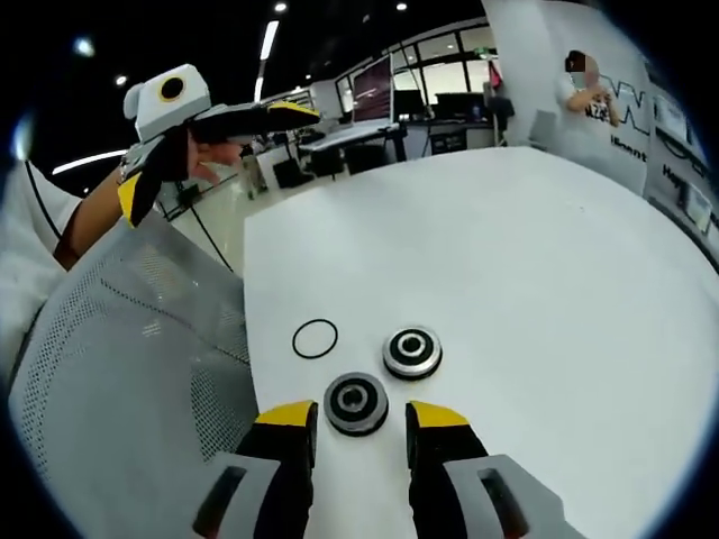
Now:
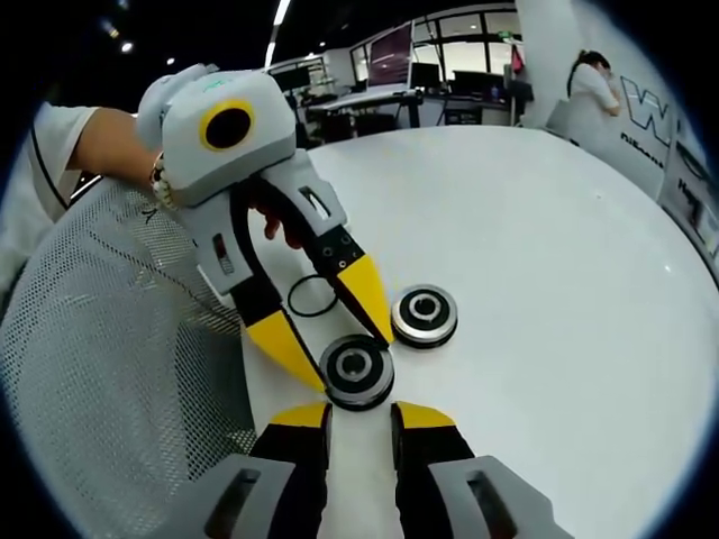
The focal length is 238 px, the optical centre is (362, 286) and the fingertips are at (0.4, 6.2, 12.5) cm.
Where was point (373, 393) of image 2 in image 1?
[371, 420]
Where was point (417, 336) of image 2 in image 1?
[406, 370]
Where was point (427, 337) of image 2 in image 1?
[415, 370]
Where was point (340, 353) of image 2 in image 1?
[341, 389]
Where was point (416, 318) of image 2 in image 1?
[404, 355]
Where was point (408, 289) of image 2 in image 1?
[397, 329]
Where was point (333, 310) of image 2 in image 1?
[332, 351]
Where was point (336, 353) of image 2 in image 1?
[337, 389]
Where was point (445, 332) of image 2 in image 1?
[432, 365]
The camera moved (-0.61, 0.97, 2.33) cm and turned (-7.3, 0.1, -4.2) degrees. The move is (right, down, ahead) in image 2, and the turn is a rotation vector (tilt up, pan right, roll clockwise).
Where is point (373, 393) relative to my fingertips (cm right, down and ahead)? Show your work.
Same point in image 1: (371, 420)
Lens distortion: too large to triangulate
Depth ≈ 11.4 cm
Right of the camera ≈ 0.6 cm
Down from the camera ≈ 5.5 cm
Offset = (right, down, depth) − fingertips = (0.6, 5.5, 11.4) − (0.4, 6.2, 12.5) = (0.2, -0.7, -1.1) cm
Between the fingers? yes
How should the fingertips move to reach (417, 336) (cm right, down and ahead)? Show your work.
Same point in image 1: (406, 370)
Lens distortion: small
Without the rotation = (406, 370) rotated by (7.3, -0.1, 4.2) degrees = (399, 340)
Disparity in x = 399 − 417 = -18 px
Pixels from centre = 399 − 362 = 37 px
Depth = (focal length × move right − pixels from centre × move ahead) / disparity = (238 × (-0.61) − 37 × 2.33) / (-18) = (-145.18 − 86.21) / (-18) = -231.39 / (-18) = 12.9 cm
Right of the camera ≈ 3.1 cm
Down from the camera ≈ 2.8 cm
Offset = (right, down, depth) − fingertips = (3.1, 2.8, 12.9) − (0.4, 6.2, 12.5) = (2.7, -3.4, 0.4) cm
Between the fingers? no
